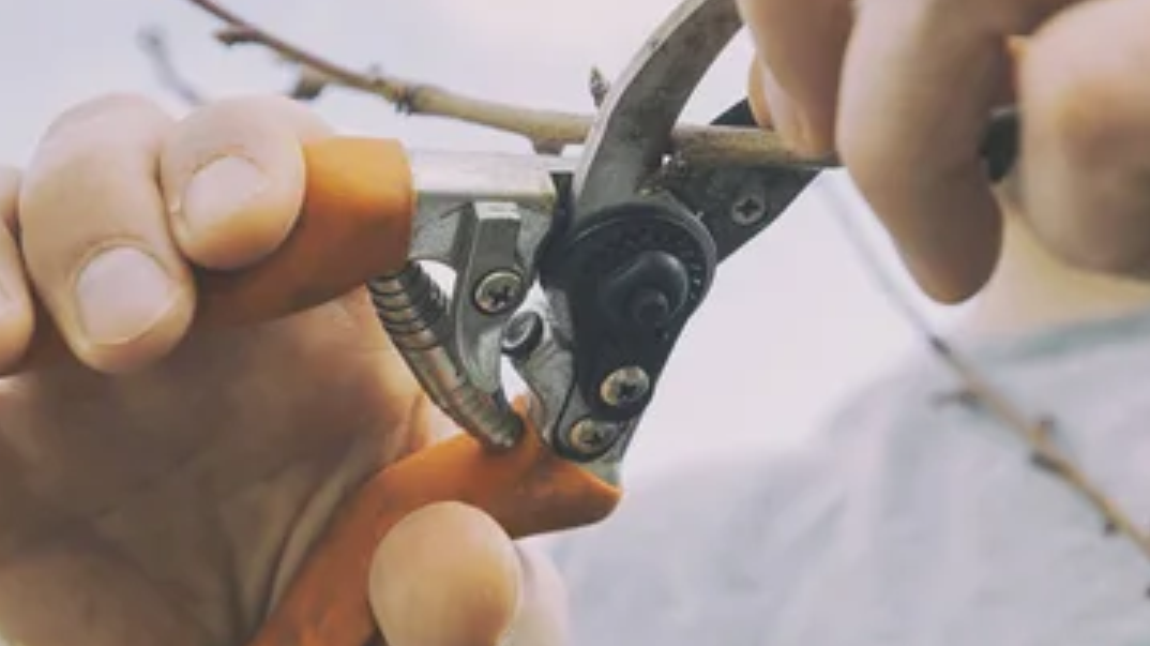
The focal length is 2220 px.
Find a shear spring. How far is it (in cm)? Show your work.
Pixel: (435, 361)
Edge pixels: (387, 278), (499, 445)
Size in the image = √((499 - 387)² + (445 - 278)²) = 201 px
Real size ≈ 3.2 cm
Depth = focal length · real size / size in the image = 2220 · 3.2 / 201 = 35.3 cm
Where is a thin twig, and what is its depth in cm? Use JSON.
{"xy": [470, 107], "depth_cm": 37.5}
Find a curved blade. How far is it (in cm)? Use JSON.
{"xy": [653, 98], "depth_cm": 35.6}
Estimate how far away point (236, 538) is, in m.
0.406
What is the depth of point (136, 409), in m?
0.384
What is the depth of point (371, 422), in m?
0.407
